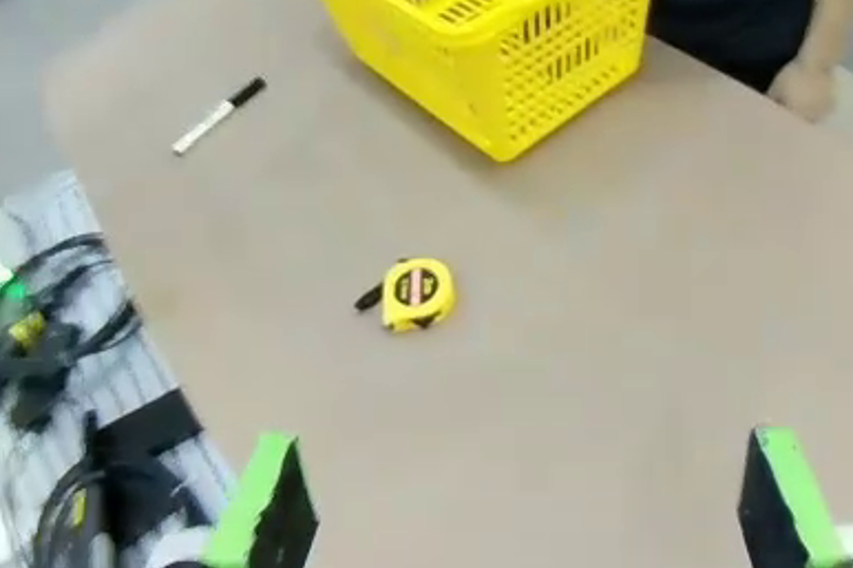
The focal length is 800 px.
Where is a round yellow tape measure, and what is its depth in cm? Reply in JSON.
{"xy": [414, 295], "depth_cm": 65.3}
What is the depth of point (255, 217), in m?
0.770
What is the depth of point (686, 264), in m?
0.650
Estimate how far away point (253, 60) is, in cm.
95.4
